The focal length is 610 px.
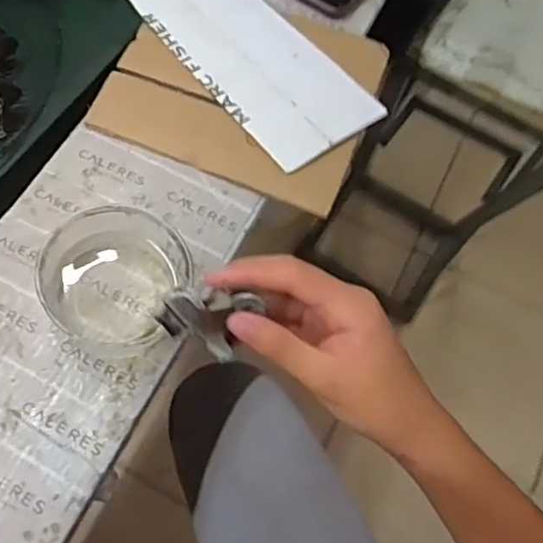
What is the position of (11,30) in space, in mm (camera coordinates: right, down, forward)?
(-291, -271, 633)

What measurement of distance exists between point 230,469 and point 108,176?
30.4 centimetres

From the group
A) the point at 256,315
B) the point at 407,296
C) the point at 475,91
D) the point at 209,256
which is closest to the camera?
the point at 256,315

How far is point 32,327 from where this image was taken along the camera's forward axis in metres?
0.478

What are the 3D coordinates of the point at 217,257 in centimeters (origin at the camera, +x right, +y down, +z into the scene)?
(-5.2, -1.3, 54.3)

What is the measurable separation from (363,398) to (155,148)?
325mm

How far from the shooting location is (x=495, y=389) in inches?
59.79

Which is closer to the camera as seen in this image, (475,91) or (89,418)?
(89,418)

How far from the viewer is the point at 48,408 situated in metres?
0.456

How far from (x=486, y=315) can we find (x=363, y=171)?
42.8 cm

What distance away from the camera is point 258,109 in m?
0.601

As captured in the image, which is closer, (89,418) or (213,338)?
(213,338)

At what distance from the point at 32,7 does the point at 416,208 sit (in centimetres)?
108.8

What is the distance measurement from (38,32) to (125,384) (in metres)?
0.407

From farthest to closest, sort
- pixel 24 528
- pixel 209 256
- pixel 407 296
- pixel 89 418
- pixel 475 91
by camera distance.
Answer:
pixel 407 296 → pixel 475 91 → pixel 209 256 → pixel 89 418 → pixel 24 528

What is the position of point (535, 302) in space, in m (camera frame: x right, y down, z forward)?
(0.672, 0.077, 1.840)

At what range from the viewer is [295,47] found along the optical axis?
2.106ft

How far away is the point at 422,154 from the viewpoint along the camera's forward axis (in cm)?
227.8

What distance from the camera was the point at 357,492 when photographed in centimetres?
77.5

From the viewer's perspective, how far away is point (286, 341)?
0.371m

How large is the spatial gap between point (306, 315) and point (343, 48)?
0.377 meters

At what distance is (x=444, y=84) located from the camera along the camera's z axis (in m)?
0.965
